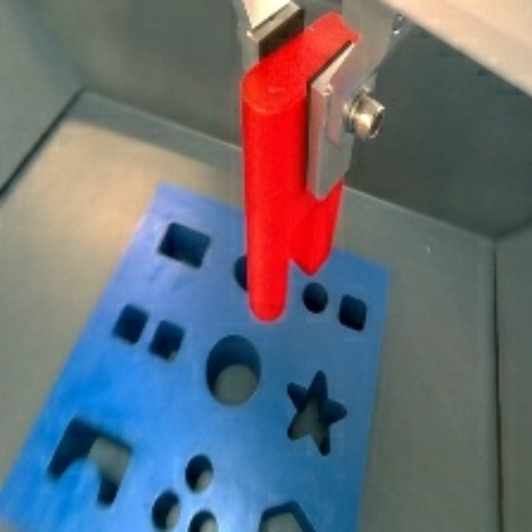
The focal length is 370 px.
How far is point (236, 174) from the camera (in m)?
0.44
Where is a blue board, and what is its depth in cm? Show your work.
Pixel: (174, 407)
Edge pixels: (77, 349), (364, 462)
Size in pixels = √((364 - 77)² + (462 - 349)²) = 308 px
Physical size ≈ 22.5 cm
Distance from the camera = focal length × physical size / size in pixels = 370 × 22.5 / 308 = 27.0 cm
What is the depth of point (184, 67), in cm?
43.1
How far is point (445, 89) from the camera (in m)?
0.36
